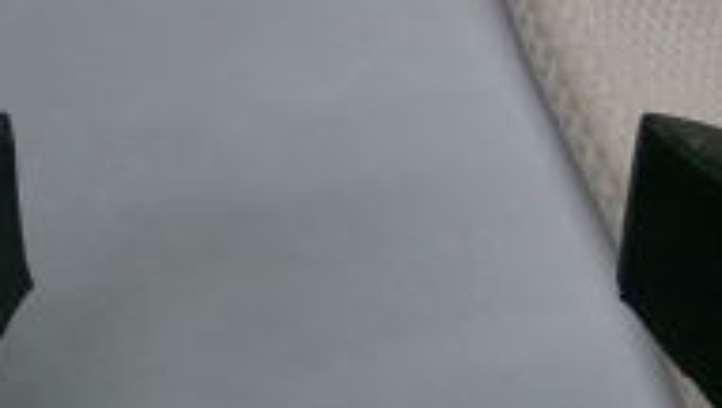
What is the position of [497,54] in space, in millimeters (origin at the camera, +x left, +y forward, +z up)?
(-30, 188, 34)

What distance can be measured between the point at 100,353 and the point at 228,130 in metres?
0.05

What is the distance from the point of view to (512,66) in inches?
7.40

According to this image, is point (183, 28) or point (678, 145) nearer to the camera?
point (678, 145)

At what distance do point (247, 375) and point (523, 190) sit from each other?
0.07 meters

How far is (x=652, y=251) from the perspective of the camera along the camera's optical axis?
99 millimetres

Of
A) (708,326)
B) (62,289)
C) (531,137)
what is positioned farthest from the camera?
(531,137)

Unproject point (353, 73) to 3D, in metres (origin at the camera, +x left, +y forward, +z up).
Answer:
(0.002, 0.171, 0.027)

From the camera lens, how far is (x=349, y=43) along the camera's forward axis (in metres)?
0.17

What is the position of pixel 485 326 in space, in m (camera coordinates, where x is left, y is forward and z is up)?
(-0.022, 0.159, -0.022)

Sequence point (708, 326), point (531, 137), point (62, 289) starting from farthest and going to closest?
1. point (531, 137)
2. point (62, 289)
3. point (708, 326)

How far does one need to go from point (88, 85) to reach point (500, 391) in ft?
0.31

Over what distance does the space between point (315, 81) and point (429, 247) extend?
0.131ft

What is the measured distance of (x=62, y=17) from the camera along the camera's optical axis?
0.15 meters

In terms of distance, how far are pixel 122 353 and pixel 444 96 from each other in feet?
0.28

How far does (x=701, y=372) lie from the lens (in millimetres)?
93

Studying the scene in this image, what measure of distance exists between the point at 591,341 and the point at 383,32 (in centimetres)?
7.5

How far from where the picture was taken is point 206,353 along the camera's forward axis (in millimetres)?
138

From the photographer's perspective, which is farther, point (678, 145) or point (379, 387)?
point (379, 387)

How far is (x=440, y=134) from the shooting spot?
0.17 meters

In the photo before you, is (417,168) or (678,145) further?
(417,168)

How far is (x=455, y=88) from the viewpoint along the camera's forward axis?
0.18 meters

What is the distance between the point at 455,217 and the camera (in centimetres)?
16.6
